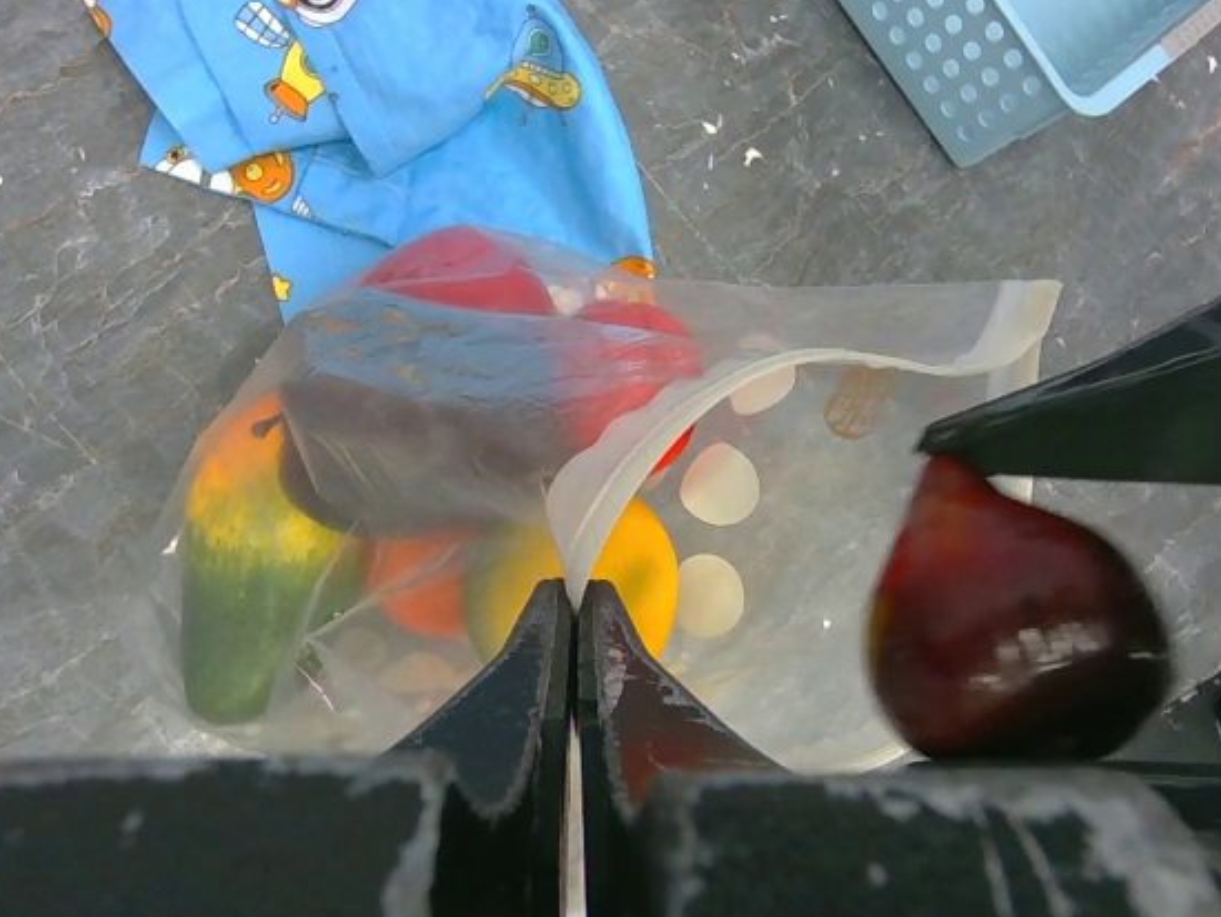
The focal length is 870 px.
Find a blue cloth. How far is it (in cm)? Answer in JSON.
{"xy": [385, 98], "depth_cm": 35.4}
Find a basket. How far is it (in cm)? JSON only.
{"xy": [1002, 38], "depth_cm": 38.4}
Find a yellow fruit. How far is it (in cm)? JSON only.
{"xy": [651, 571], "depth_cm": 27.3}
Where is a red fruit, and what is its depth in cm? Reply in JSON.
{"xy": [1015, 638], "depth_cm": 14.1}
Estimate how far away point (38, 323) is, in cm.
34.2
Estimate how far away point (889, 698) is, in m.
0.153
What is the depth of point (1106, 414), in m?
0.155
